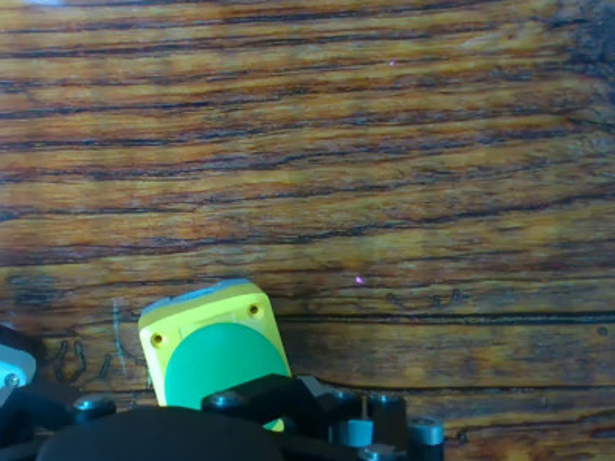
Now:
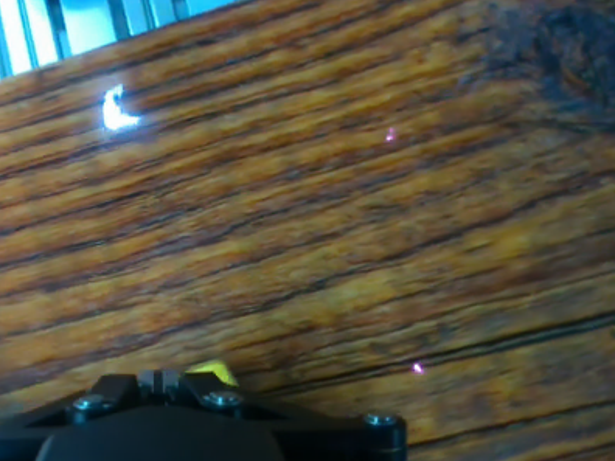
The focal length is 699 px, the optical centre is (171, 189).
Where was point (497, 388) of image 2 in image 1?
[487, 356]
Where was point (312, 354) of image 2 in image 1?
[333, 292]
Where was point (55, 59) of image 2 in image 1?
out of view
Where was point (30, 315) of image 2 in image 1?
[74, 198]
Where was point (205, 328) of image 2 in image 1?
[240, 247]
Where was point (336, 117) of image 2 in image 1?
[416, 72]
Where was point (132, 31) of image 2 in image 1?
out of view
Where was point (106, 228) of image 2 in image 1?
[166, 131]
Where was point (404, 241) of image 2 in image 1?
[445, 208]
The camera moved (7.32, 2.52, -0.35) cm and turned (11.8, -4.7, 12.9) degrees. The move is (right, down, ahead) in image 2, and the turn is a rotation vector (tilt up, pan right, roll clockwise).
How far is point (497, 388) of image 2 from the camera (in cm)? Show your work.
In image 1: (487, 356)
Lens distortion: small
Corrected for the turn = (487, 356) rotated by (-11.8, 4.7, -12.9) degrees = (633, 436)
Parallax in x = 633 − 497 = 136 px
Pixels from centre = 633 − 171 = 462 px
Depth = (focal length × move right − pixels from centre × move ahead) / parallax = (699 × 7.32 − 462 × (-0.35)) / 136 = (5116.68 − (-161.7)) / 136 = 5278.38 / 136 = 38.8 cm
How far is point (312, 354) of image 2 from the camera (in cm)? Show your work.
In image 1: (333, 292)
Lens distortion: small
Corrected for the turn = (333, 292) rotated by (-11.8, 4.7, -12.9) degrees = (441, 400)
Parallax in x = 441 − 312 = 129 px
Pixels from centre = 441 − 171 = 270 px
Depth = (focal length × move right − pixels from centre × move ahead) / parallax = (699 × 7.32 − 270 × (-0.35)) / 129 = (5116.68 − (-94.5)) / 129 = 5211.18 / 129 = 40.4 cm
